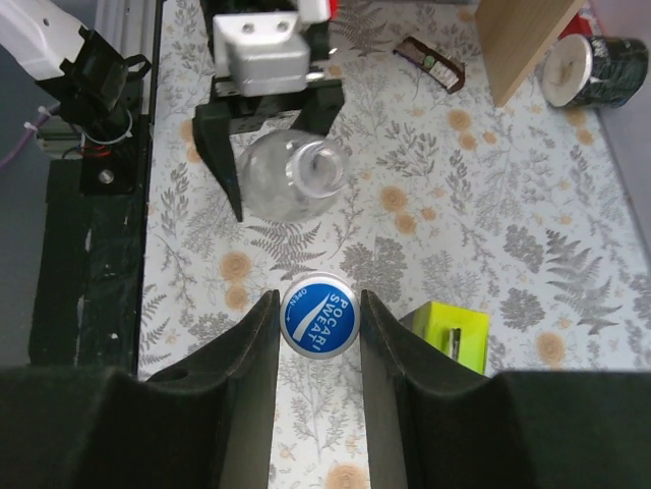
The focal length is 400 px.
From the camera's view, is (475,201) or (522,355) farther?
(475,201)

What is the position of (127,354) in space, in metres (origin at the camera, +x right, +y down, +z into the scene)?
(-0.238, 0.126, 0.476)

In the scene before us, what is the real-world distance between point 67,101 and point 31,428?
1.783 ft

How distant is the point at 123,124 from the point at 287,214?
0.395 metres

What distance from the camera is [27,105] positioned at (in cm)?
56.7

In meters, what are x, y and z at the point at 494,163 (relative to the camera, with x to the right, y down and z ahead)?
(0.258, -0.130, 0.607)

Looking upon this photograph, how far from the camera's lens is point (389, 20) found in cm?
68.0

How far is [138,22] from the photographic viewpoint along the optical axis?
632mm

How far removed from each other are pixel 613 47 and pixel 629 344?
16.74 inches

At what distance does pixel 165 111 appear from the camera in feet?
1.908

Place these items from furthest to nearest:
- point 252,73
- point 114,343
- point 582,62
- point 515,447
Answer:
1. point 582,62
2. point 114,343
3. point 252,73
4. point 515,447

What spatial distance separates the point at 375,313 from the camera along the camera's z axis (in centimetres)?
11.8

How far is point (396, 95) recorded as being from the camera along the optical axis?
2.067 feet

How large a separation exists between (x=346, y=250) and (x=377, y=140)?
0.599ft

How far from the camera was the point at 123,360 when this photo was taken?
47.3cm

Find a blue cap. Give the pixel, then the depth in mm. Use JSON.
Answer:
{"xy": [318, 316], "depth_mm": 135}

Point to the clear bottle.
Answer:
[291,174]

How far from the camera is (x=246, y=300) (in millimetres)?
506

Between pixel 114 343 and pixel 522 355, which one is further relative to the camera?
pixel 522 355
